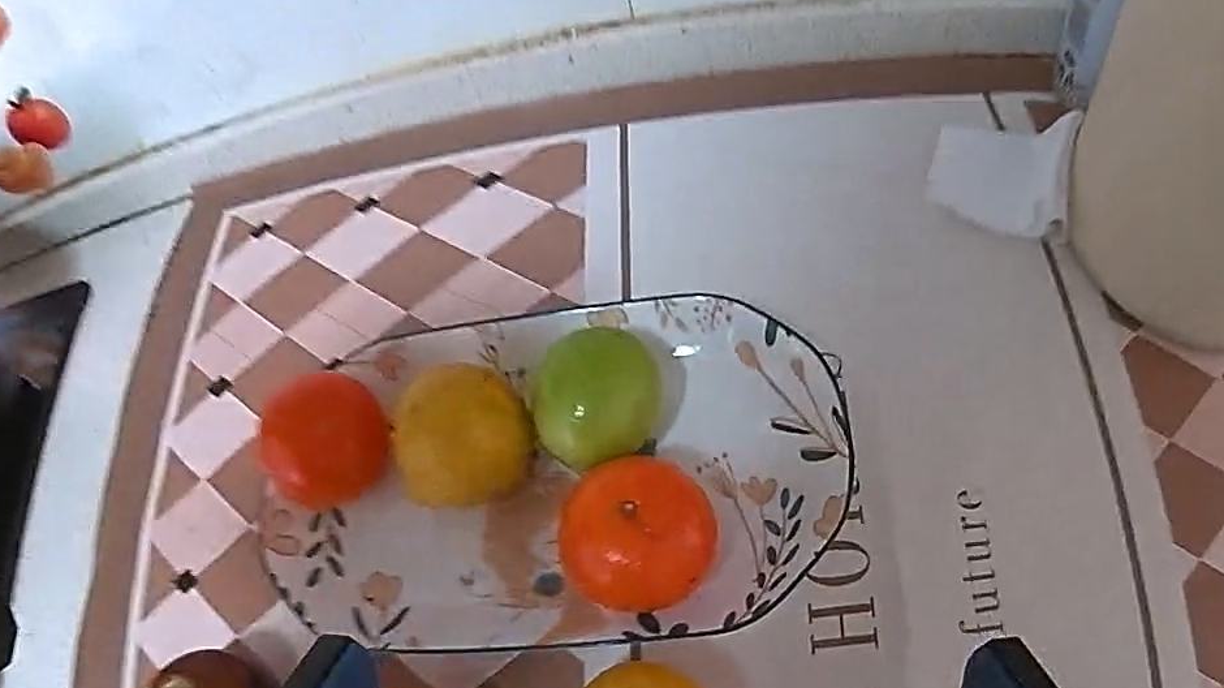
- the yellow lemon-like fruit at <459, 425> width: 6.0cm
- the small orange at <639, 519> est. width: 6.0cm
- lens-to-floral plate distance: 35.2cm
